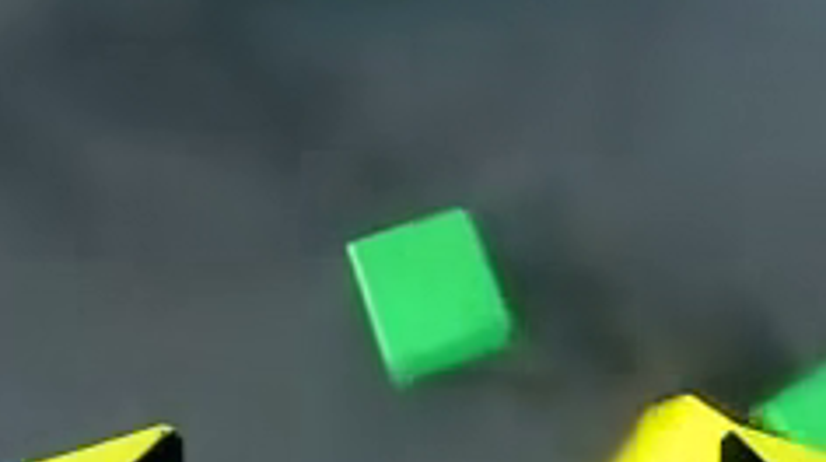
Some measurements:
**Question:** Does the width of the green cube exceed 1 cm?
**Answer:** Yes

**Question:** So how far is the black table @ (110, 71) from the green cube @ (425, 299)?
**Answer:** 13.6 cm

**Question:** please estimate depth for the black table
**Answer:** 21.8 cm

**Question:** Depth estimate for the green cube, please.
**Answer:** 16.5 cm

